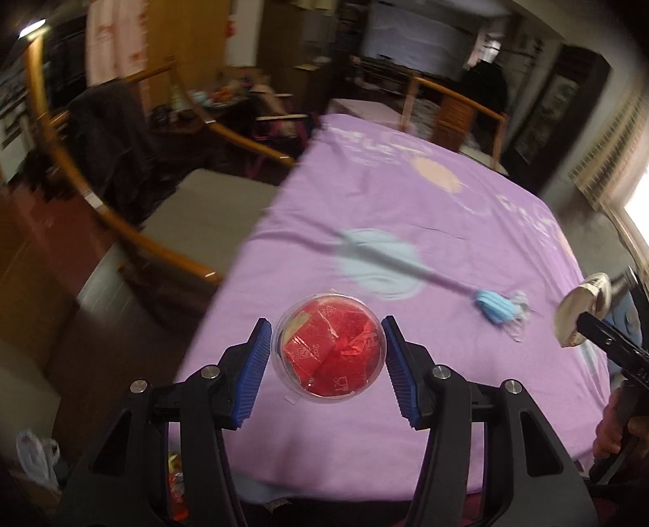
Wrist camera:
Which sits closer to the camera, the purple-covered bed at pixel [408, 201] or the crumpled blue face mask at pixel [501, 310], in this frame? The closer one is the crumpled blue face mask.
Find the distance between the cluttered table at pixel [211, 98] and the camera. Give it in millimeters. The cluttered table at pixel [211, 98] sits about 1575mm away.
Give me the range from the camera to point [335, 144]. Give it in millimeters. Roughly 597mm.
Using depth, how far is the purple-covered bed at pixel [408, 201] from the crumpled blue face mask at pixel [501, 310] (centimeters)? 29.3cm or so.
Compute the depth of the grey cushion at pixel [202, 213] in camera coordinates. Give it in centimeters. It's about 72.3cm away.
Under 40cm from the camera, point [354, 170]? nope
